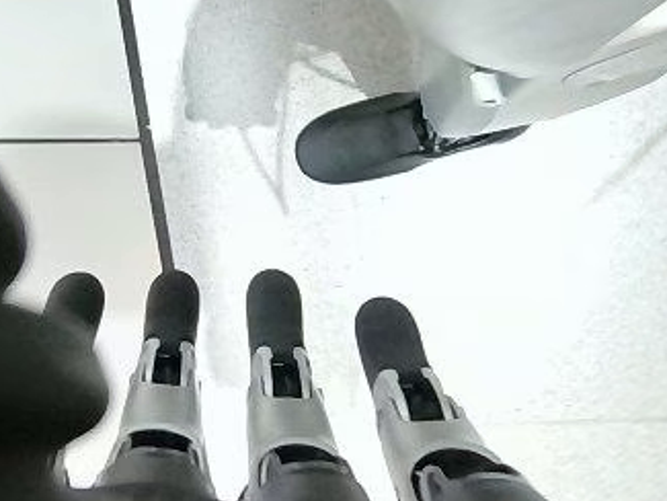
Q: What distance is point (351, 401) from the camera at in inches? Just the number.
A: 23.8
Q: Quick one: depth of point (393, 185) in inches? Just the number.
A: 22.8
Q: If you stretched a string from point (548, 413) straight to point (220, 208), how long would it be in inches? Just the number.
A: 13.4
